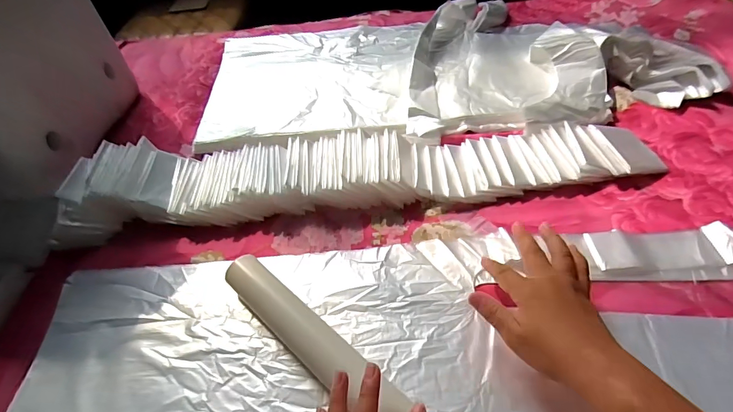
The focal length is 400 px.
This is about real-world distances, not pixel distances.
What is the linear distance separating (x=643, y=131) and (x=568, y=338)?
379 mm

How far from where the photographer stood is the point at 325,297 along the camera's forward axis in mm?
420

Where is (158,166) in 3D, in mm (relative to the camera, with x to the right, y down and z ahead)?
(-268, -51, 510)

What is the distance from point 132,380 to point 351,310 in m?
0.22

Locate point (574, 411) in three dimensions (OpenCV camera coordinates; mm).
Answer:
(173, 171, 331)

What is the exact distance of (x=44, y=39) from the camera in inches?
20.17

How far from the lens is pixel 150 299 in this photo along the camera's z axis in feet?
1.43

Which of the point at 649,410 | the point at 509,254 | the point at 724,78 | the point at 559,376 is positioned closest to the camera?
the point at 649,410

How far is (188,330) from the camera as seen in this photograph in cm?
41.2

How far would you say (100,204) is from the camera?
0.49 meters

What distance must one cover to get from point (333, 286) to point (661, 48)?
0.60m

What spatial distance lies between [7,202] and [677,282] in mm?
779

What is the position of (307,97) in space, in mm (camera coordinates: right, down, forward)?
(-93, -171, 625)

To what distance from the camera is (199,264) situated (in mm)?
468

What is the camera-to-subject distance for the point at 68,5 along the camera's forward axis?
21.39 inches

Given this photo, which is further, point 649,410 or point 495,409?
point 495,409

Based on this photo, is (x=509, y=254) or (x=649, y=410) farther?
(x=509, y=254)

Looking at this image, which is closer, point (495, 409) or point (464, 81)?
point (495, 409)

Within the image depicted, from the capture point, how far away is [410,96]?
584 mm

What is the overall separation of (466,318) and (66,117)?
23.00 inches

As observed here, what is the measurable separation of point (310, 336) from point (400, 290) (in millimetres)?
105

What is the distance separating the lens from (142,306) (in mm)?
431

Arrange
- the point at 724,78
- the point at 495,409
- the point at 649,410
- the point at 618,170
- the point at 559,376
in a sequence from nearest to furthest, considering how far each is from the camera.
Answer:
1. the point at 649,410
2. the point at 559,376
3. the point at 495,409
4. the point at 618,170
5. the point at 724,78
